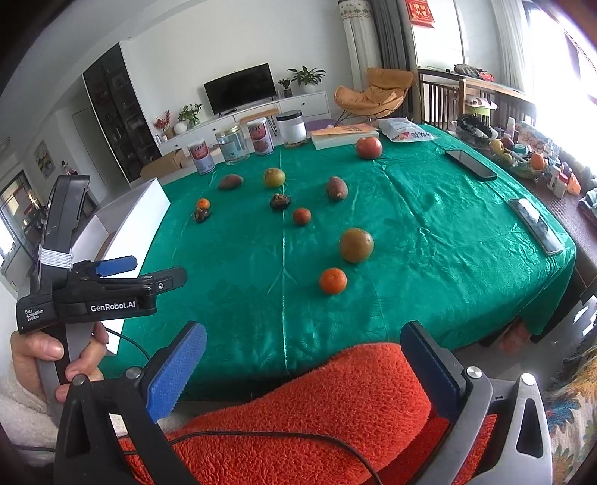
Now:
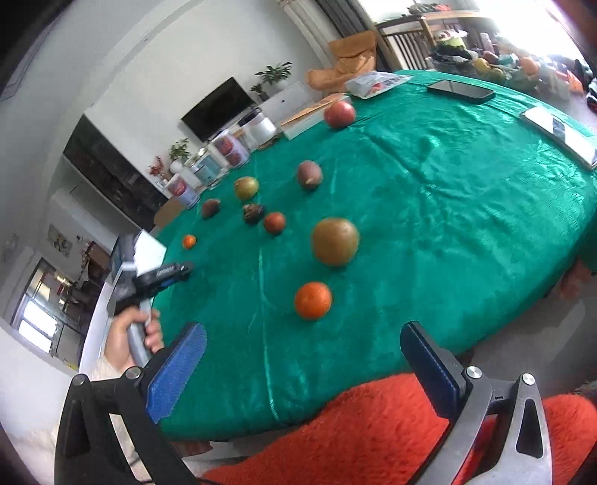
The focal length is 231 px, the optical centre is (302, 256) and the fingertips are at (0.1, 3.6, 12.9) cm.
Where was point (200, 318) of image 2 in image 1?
[215, 274]
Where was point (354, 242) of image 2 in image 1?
[370, 250]
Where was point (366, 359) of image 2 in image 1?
[365, 328]
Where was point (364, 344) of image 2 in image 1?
[364, 318]
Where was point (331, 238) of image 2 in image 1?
[357, 242]
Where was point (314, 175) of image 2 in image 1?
[343, 191]
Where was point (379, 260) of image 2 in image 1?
[381, 266]
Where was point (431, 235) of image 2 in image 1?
[420, 262]
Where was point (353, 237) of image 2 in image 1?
[371, 246]
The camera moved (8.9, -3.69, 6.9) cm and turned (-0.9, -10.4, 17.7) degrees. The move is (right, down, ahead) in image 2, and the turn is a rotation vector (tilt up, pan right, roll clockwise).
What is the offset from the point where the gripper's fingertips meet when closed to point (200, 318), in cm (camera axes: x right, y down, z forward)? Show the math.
Match in image 1: (215, 274)
Lens distortion: too large to triangulate
Estimated depth ≈ 32.0 cm
Right of the camera ≈ -15.5 cm
Down from the camera ≈ 9.5 cm
Offset = (right, down, depth) − fingertips = (-15.5, 9.5, 32.0) − (0.1, 3.6, 12.9) = (-15.6, 5.9, 19.1) cm
Between the fingers? no
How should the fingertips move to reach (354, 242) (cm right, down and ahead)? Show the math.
Match in image 1: (370, 250)
Lens distortion: small
Corrected for the turn = (370, 250) rotated by (0.9, 10.4, -17.7) degrees = (412, 217)
Shift in x = 412 − 354 = 58 px
Pixels from centre = 412 − 302 = 110 px
Depth = (focal length × move right − pixels from centre × move ahead) / shift = (231 × 8.9 − 110 × 6.9) / 58 = (2055.9 − 759) / 58 = 1296.9 / 58 = 22.4 cm
Right of the camera ≈ 5.2 cm
Down from the camera ≈ -1.4 cm
Offset = (right, down, depth) − fingertips = (5.2, -1.4, 22.4) − (0.1, 3.6, 12.9) = (5.1, -5.0, 9.5) cm
Between the fingers? no
